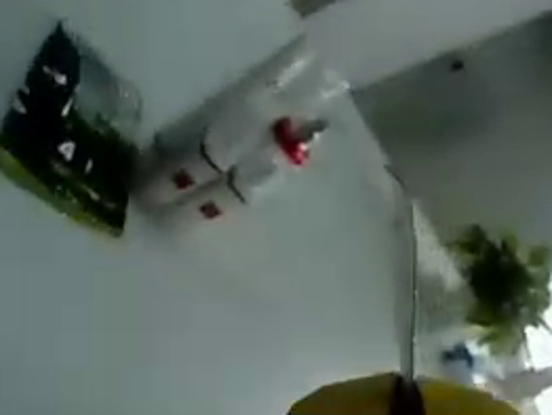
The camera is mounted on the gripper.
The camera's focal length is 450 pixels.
Question: Along the viewing direction, how far away is the point at x=363, y=148? (Unit: feet)
Answer: 4.0 feet

Question: Length of the straight line joining the point at x=536, y=306 and the point at x=363, y=148? (Unit: feet)
Answer: 2.1 feet

Question: The point at x=424, y=15 and the point at x=527, y=199: distance? (Unit: feet)
Answer: 4.6 feet

Question: Is the point at x=527, y=199 more remote from the camera than the point at x=500, y=95?
Answer: No

Question: How far does the point at x=536, y=306 lie from the point of view of this shot? (Unit: feet)
Answer: 3.4 feet

